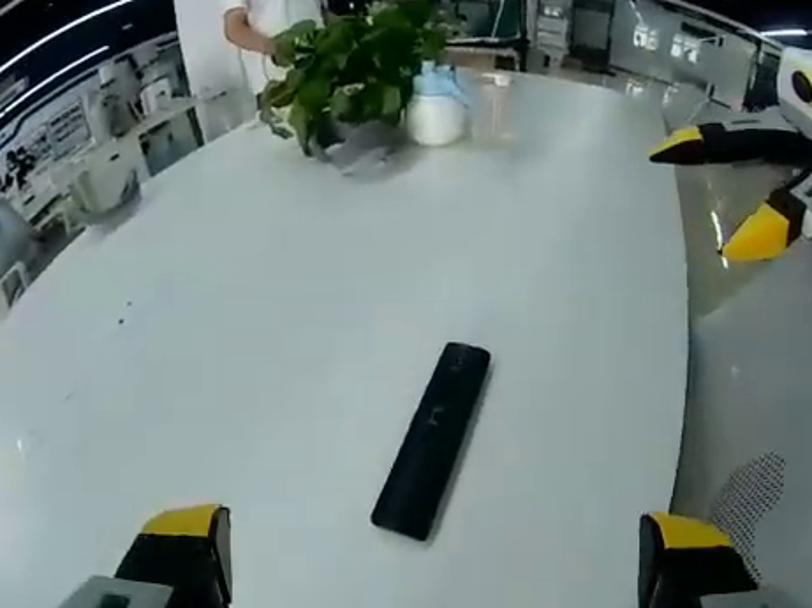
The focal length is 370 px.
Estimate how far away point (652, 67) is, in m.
3.437
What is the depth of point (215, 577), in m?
0.062
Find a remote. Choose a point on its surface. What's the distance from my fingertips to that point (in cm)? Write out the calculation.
Where the fingertips would meet: at (432, 473), depth ≈ 12.4 cm
Remote: at (430, 439), depth ≈ 23.5 cm
Forward = object depth - fingertip depth = 23.5 - 12.4 = 11.1 cm
Right of the fingertips ≈ -0.3 cm
Down from the fingertips ≈ 2.1 cm
Straight-line distance = sqrt(forward^2 + right^2 + down^2) = sqrt(11.1^2 + (-0.3)^2 + 2.1^2) = 11.3 cm
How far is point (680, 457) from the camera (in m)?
0.233
